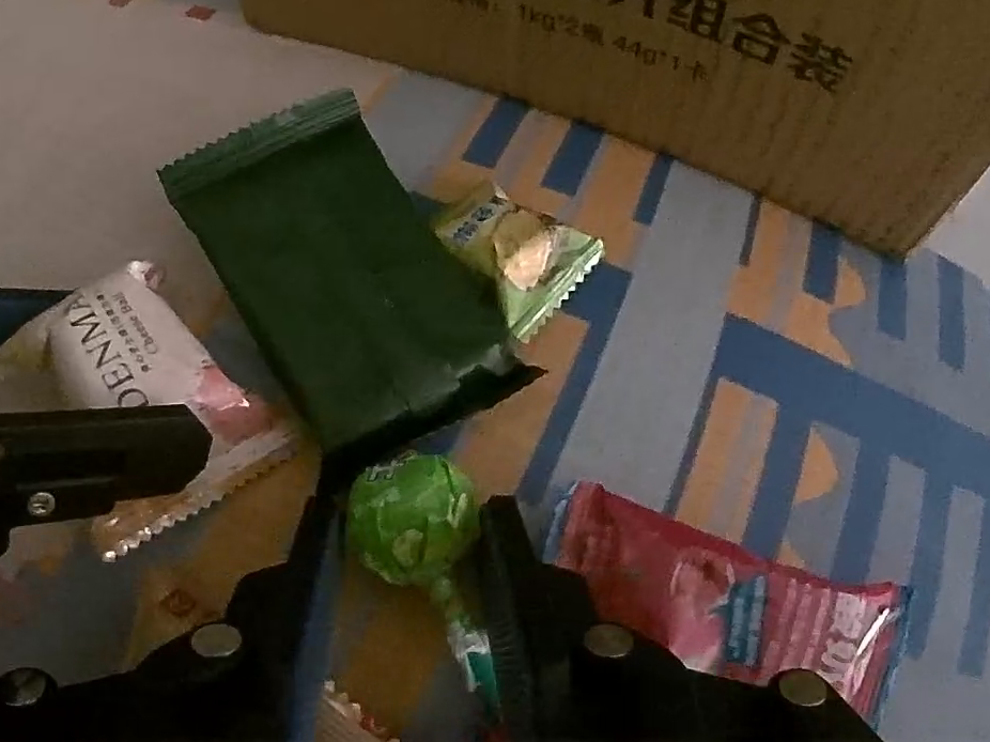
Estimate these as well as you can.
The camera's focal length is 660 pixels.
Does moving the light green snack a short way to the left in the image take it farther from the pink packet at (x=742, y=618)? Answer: Yes.
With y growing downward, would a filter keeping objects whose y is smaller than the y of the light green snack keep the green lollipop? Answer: No.
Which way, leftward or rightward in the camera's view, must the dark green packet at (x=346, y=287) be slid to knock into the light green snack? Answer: Rightward.
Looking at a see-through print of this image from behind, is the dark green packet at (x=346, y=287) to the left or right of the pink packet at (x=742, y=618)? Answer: Right.
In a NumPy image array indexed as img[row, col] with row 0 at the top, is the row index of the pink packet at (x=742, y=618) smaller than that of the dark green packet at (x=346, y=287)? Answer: No.
